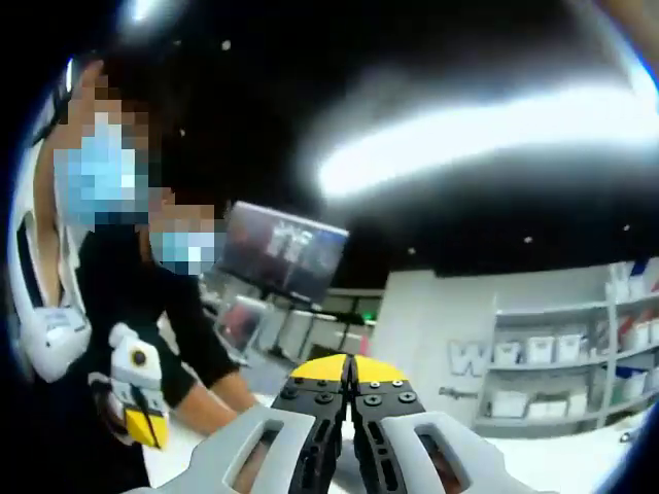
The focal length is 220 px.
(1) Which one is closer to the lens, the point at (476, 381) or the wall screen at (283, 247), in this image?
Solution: The wall screen at (283, 247), I think.
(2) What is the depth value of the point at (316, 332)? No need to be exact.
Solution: Its depth is about 4.4 m.
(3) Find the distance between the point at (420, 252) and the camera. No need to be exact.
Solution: It's 3.1 m away.
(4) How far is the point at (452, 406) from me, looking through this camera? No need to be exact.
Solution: About 1.9 m.
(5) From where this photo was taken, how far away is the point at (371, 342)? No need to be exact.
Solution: The depth is 2.9 m.
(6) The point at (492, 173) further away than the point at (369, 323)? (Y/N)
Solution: N
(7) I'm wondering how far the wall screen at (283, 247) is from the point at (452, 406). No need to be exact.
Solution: Looks like 2.6 m.
